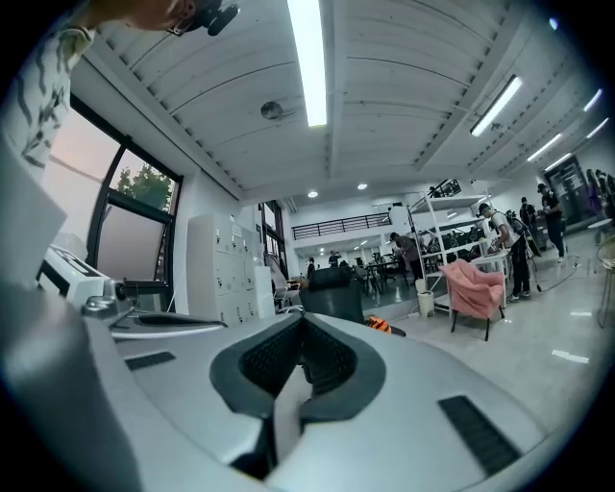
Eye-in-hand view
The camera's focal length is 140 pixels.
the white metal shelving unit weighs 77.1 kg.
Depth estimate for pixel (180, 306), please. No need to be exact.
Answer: approximately 1.3 meters
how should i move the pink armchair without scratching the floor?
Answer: lift it by its frame so the legs clear the floor instead of dragging it.
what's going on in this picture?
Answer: it's a fisheye view past a gripper into a bright indoor workspace with lockers, shelving, chairs and several people standing around.
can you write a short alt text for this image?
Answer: wide fisheye view of a busy white-walled workspace, with a grey and black gripper in the foreground.
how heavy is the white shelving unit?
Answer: 77.1 kg
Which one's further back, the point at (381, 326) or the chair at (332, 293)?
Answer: the chair
